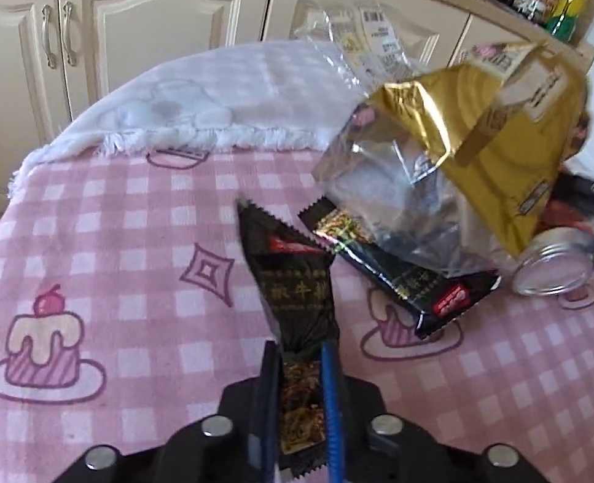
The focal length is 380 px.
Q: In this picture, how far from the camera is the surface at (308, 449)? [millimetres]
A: Roughly 98 mm.
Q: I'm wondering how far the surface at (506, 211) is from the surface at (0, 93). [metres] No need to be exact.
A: Roughly 0.92 m.
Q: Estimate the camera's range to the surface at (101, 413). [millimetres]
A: Roughly 110 mm.
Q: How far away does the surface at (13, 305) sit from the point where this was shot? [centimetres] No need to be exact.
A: Roughly 13 cm.
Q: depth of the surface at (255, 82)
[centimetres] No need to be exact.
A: Roughly 27 cm.
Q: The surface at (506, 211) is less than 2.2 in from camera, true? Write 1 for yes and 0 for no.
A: 0
